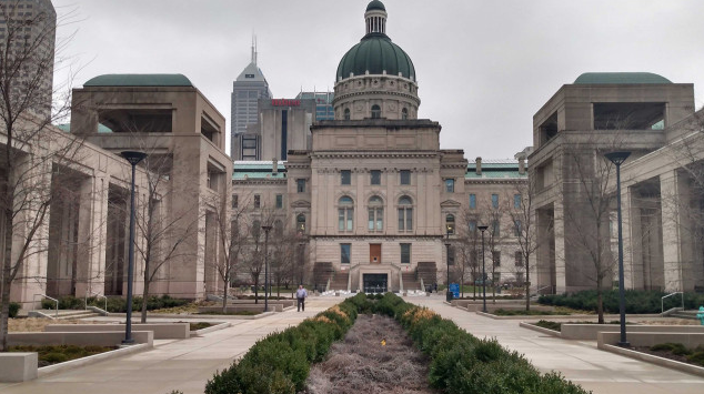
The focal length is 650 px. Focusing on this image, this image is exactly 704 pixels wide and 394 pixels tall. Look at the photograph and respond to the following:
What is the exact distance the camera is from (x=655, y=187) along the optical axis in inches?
1593

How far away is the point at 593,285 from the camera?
46.8 m

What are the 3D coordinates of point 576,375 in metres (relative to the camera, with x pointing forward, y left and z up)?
(12.91, -4.55, -3.62)

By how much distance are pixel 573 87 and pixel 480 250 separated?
83.8ft

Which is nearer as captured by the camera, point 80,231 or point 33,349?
point 33,349

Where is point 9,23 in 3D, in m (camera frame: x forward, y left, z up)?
(14.81, 7.73, 3.91)

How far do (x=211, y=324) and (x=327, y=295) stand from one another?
141 feet

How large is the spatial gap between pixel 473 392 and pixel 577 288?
41212 mm

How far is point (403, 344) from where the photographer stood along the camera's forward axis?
17774mm

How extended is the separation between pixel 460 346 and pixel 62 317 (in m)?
24.0

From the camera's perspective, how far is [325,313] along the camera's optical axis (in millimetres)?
19822

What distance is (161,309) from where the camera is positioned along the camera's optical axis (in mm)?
37300

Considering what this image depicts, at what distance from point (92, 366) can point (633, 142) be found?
41143 millimetres

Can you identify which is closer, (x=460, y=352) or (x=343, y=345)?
(x=460, y=352)

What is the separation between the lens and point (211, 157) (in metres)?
48.8

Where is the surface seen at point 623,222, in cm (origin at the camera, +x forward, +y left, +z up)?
(4111, -1749, -165)

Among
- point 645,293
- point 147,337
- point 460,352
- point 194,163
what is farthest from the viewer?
point 194,163

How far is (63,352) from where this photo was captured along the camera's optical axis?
1521cm

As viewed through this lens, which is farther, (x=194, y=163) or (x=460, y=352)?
(x=194, y=163)

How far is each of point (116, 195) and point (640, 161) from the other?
110 feet

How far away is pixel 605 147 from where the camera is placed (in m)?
39.1

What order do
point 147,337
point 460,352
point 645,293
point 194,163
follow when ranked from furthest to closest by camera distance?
point 194,163, point 645,293, point 147,337, point 460,352

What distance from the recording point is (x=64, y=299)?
33913 mm
